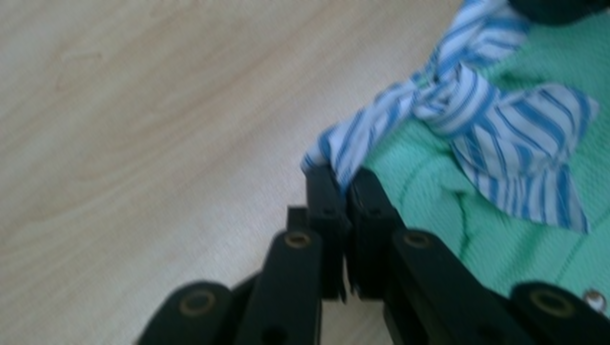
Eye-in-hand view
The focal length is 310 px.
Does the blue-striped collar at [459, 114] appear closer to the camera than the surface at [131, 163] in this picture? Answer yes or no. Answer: yes
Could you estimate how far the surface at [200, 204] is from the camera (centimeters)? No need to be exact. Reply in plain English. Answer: The camera is 16 cm from the surface at [200, 204].
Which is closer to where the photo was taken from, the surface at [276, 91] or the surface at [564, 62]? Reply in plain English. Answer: The surface at [564, 62] is nearer the lens.
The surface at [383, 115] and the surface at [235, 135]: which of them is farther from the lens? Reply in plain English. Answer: My answer is the surface at [235, 135].
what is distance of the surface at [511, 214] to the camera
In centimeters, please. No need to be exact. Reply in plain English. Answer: Maybe 12 cm.
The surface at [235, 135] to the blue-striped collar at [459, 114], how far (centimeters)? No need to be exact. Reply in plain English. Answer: approx 12 cm
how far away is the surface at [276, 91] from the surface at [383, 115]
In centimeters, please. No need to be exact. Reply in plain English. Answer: About 10 cm.
